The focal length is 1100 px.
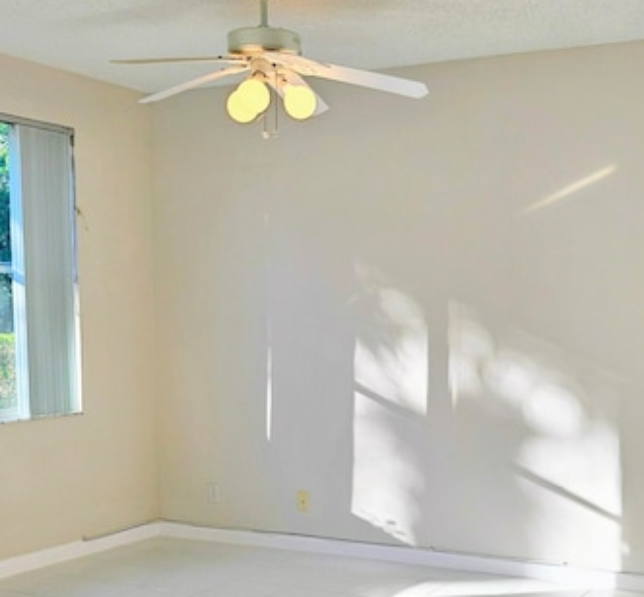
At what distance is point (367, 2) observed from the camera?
4684mm

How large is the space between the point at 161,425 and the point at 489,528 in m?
2.12

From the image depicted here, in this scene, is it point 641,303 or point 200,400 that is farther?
point 200,400

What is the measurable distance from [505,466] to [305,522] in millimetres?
1236

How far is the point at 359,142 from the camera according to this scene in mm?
5938

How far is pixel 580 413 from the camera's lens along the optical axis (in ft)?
17.6

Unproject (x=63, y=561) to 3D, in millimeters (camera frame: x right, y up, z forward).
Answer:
(-1405, -1424, 5792)

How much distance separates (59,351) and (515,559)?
265 cm

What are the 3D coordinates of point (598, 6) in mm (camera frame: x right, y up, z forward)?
(1146, 1207, 4762)

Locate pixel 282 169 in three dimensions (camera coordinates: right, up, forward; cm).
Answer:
(-22, 71, 618)

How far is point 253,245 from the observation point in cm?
627

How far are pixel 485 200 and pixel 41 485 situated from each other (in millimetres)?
2749

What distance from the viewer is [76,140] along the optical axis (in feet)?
19.8

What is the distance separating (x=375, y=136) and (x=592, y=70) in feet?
3.74

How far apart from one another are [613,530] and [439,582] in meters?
0.88

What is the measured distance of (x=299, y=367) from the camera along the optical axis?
6124 mm

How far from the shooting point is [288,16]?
16.0 feet

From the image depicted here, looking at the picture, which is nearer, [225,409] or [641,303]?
[641,303]

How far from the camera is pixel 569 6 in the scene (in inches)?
188

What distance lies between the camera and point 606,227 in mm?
5356

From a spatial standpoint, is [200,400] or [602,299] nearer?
[602,299]
